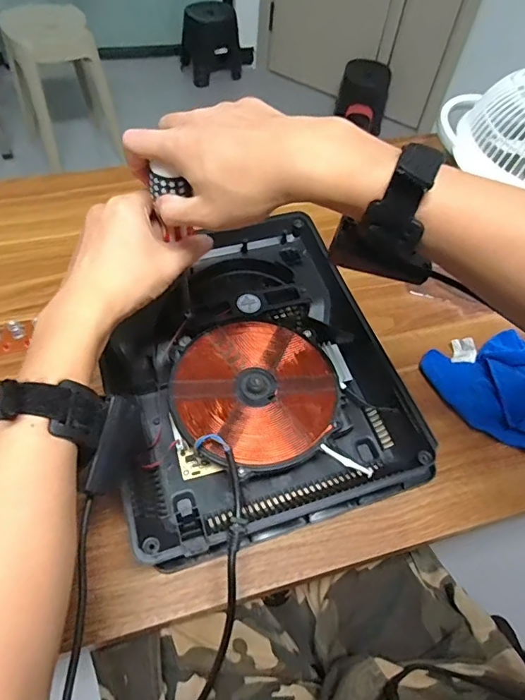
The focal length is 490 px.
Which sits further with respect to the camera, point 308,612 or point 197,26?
point 197,26

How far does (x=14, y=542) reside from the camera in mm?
249

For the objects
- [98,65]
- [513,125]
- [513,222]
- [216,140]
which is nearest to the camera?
[513,222]

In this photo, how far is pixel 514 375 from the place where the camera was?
49.2 cm

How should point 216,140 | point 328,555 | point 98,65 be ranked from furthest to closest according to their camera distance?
1. point 98,65
2. point 328,555
3. point 216,140

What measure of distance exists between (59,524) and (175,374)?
20.2cm

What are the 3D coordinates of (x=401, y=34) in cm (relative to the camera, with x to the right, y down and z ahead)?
(57.5, -130.8, 201.9)

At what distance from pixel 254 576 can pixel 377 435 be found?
0.18 m

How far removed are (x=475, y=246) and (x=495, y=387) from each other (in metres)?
0.28

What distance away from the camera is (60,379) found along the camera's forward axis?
0.29 metres

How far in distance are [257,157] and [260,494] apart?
0.28 m

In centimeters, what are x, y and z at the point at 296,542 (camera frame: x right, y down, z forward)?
(3.0, 17.1, 43.5)

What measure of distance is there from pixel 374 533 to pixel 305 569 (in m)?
0.07

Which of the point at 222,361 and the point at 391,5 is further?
the point at 391,5

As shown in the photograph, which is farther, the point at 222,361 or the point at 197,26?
the point at 197,26

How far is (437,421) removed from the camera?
50.9 centimetres

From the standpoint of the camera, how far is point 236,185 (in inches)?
12.08

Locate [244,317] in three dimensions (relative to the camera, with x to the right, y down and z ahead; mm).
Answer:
(-19, -34, 516)

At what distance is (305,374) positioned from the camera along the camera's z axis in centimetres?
47.1

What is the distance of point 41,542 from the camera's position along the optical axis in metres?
0.26

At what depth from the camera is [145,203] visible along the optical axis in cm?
37.0

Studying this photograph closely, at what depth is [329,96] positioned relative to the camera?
2.39 metres

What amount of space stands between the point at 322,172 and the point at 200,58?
2391mm
